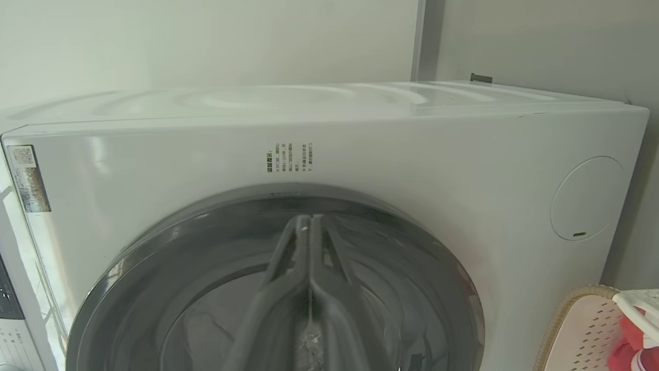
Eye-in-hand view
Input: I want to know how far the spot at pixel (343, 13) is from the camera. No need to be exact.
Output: 36 inches.
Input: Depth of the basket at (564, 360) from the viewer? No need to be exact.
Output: 17 inches.
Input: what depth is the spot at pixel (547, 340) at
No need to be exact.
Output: 17 inches.
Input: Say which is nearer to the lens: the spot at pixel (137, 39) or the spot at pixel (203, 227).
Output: The spot at pixel (203, 227).
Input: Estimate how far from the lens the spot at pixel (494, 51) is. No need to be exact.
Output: 32 inches.
